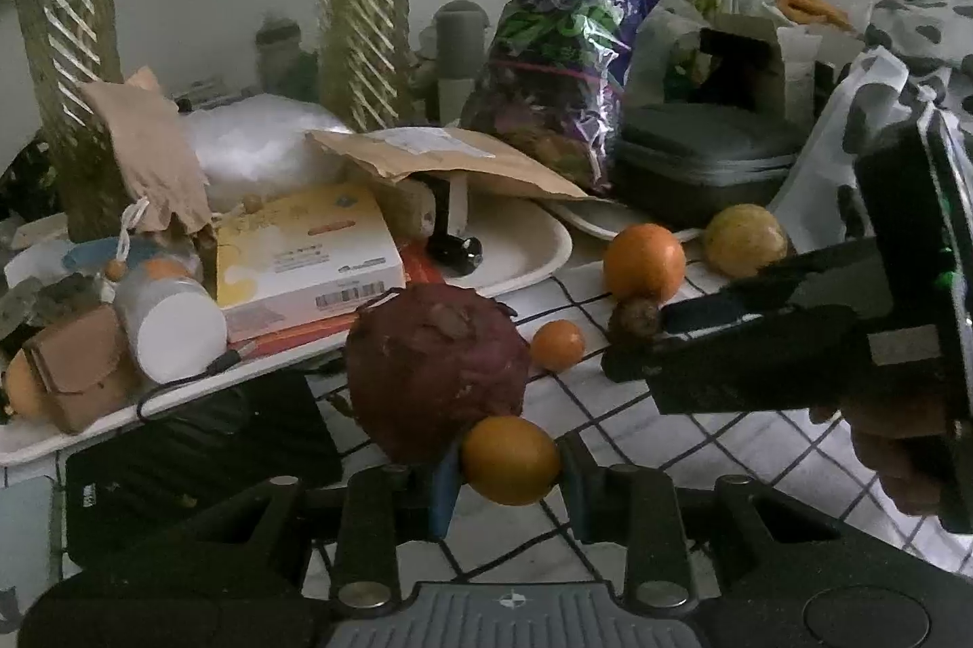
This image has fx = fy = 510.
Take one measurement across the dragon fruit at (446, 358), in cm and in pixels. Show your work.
Actual size: about 7.3 cm
Opposite edges: (353, 411), (512, 322)
Size in pixels = sqrt((512 - 353)^2 + (411 - 322)^2) = 182 px
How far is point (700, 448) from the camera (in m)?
0.231
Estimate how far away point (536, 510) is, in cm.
20.3
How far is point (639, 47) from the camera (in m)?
0.501
